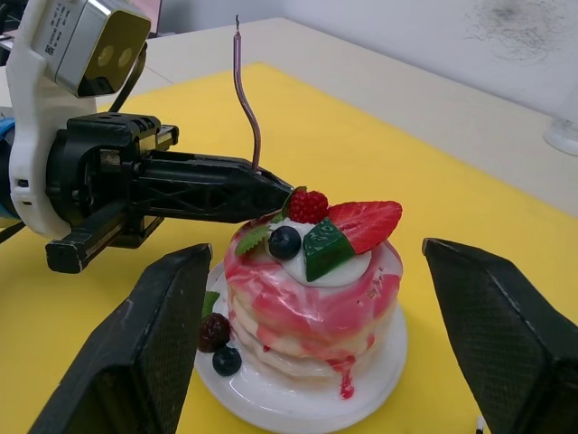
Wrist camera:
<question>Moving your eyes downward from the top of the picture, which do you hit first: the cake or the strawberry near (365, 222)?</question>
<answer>the strawberry</answer>
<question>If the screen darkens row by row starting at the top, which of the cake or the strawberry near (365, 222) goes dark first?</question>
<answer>the strawberry</answer>
